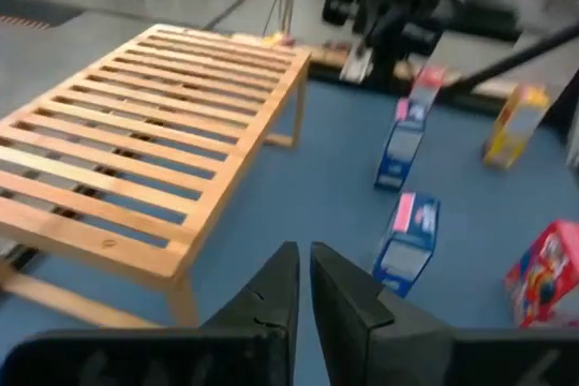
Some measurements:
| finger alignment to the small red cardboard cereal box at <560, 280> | 27.1 cm right / 13.7 cm down |
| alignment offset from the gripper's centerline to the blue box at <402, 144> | 16.8 cm right / 4.1 cm down |
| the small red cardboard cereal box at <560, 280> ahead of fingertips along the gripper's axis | 19.3 cm |
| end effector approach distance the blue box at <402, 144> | 38.2 cm |
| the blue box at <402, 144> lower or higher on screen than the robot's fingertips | higher |
